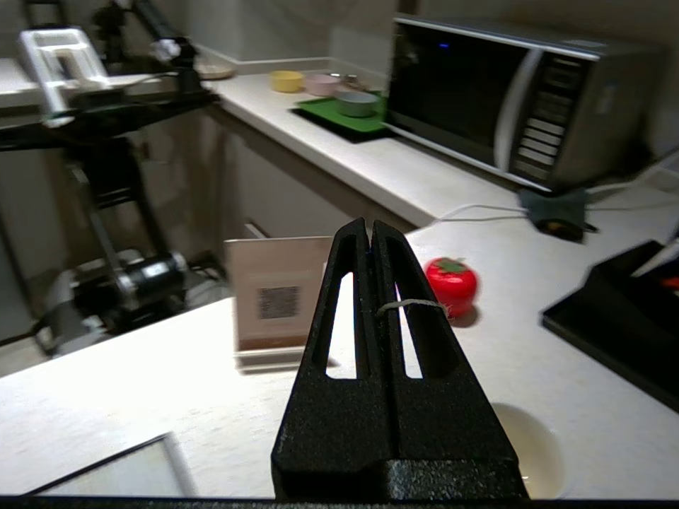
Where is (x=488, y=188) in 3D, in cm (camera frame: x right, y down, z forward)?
(30.8, -13.7, 96.6)

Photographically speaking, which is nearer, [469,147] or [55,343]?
[469,147]

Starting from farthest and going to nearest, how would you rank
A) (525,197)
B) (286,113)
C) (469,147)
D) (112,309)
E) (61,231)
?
(61,231)
(112,309)
(286,113)
(469,147)
(525,197)

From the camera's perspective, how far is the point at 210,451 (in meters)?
0.426

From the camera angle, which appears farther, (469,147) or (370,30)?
(370,30)

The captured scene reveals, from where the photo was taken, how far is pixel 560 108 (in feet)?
2.695

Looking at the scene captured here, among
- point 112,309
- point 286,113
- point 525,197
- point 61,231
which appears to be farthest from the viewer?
point 61,231

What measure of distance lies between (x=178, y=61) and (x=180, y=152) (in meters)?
0.462

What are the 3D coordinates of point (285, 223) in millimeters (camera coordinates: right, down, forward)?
(-160, -92, 1365)

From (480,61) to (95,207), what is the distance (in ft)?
3.281

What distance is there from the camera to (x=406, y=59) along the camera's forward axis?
104.7 cm

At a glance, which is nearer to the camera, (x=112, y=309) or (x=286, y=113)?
(x=286, y=113)

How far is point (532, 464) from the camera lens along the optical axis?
371mm

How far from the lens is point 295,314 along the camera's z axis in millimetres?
511

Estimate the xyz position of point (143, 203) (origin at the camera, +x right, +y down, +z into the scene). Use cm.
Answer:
(-55.6, -14.3, 129.5)

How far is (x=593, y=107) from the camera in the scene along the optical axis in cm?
81.9

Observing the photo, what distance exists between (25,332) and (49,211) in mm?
492

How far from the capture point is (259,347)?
0.526 m

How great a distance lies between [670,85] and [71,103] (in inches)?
53.30

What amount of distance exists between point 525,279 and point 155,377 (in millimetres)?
534

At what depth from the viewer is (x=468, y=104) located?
960 millimetres

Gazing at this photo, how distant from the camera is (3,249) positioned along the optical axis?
1.568m

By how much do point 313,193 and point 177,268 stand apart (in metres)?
0.449
